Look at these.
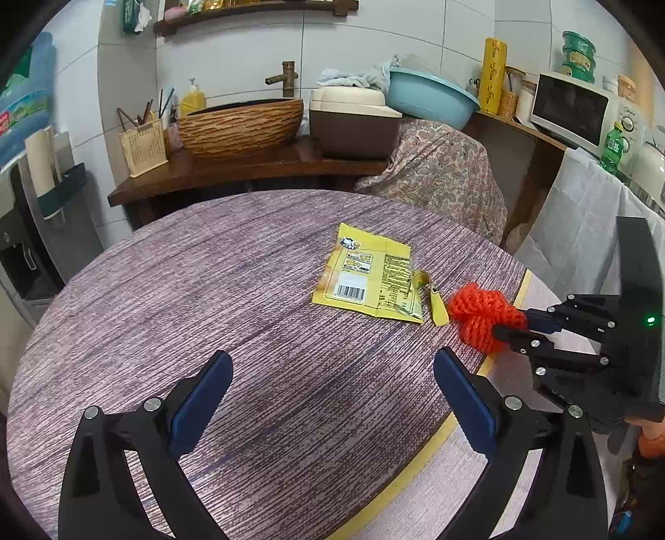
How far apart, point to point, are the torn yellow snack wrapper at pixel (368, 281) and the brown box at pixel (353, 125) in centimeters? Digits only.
44.2
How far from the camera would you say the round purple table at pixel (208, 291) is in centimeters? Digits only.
24.7
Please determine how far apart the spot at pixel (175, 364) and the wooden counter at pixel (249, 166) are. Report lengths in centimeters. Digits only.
51.3
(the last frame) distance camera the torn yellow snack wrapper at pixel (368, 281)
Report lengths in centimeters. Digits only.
25.6
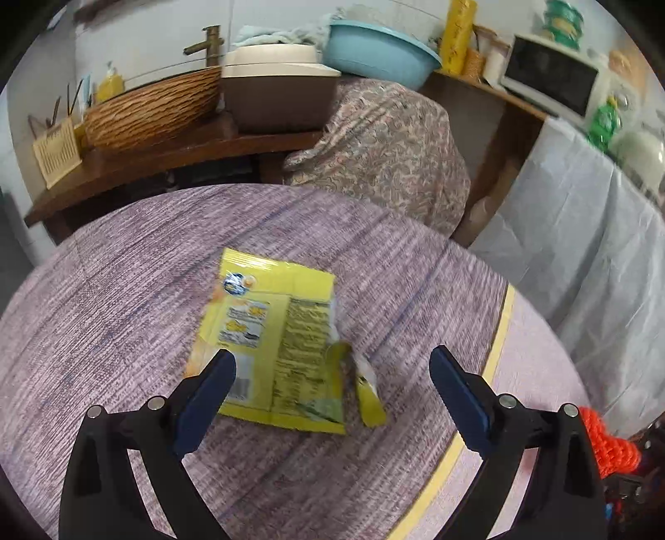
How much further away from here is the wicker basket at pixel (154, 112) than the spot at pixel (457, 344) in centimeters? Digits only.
13.8
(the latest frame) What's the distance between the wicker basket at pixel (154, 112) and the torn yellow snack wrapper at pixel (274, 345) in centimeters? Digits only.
51.5
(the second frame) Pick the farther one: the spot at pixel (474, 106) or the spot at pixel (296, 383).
spot at pixel (474, 106)
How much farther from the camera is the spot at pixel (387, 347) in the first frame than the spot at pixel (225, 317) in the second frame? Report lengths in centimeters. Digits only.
4.7
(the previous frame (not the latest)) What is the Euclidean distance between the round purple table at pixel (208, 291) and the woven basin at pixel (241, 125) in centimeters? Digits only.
47.5
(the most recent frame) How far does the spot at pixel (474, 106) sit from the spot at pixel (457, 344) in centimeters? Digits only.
100.8
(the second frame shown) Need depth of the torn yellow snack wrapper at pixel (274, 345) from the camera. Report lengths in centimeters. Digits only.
16.1
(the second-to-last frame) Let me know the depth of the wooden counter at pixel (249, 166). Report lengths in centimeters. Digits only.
55.5
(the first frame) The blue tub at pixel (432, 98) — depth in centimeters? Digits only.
56.2
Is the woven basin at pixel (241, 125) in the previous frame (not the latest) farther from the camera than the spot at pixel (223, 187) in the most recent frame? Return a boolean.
True
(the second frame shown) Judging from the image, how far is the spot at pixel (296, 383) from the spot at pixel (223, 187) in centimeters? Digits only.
25.2
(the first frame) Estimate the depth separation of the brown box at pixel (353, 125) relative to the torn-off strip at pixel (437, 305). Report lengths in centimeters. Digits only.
27.9
